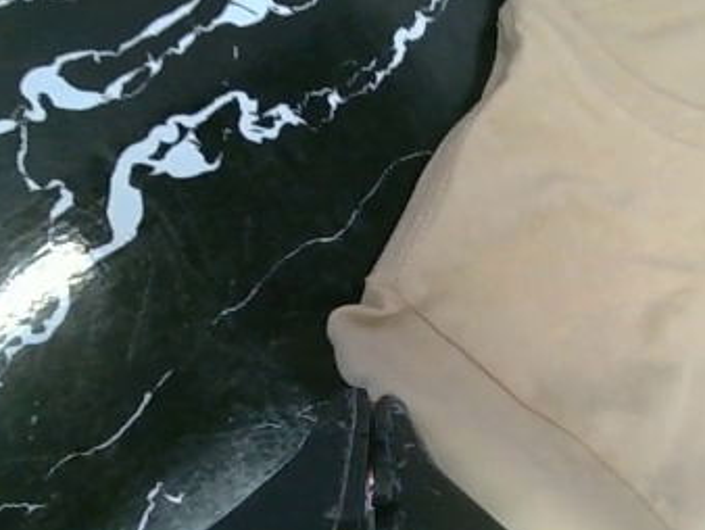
how far pixel (681,480) from pixel (424,293)
Use millimeters.
approx. 140 mm
Based on this photo, what's the distance between pixel (701,387) and pixel (407,309)? Use millimeters.
approx. 137 mm
Pixel (645,303) — depth? Use millimeters.
approx. 332 mm
